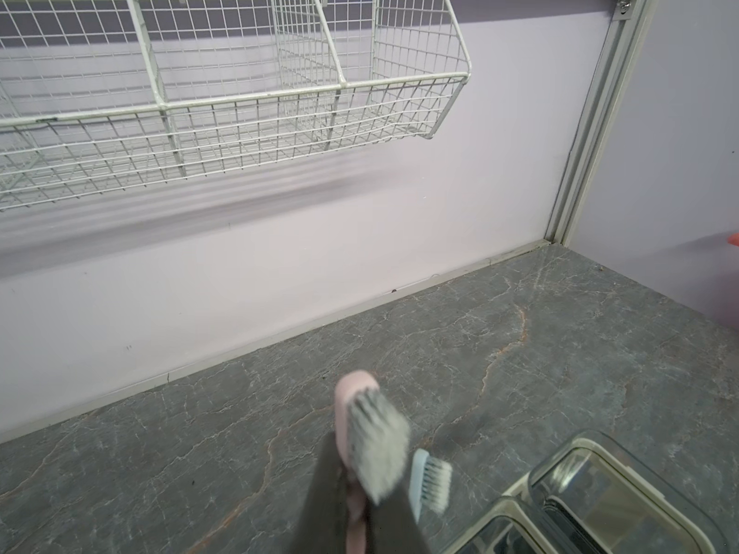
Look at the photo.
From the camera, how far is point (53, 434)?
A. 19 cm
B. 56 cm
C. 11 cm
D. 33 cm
D. 33 cm

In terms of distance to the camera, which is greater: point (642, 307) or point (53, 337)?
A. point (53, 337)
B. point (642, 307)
B. point (642, 307)

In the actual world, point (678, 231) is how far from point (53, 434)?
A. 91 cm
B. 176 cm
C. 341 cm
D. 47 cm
A. 91 cm

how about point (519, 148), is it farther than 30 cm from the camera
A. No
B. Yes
B. Yes

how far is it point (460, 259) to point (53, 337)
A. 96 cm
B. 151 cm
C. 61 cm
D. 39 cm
C. 61 cm

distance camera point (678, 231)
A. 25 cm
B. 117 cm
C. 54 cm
C. 54 cm

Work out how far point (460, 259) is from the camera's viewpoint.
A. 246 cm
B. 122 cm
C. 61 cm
C. 61 cm

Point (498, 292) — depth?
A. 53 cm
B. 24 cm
A. 53 cm

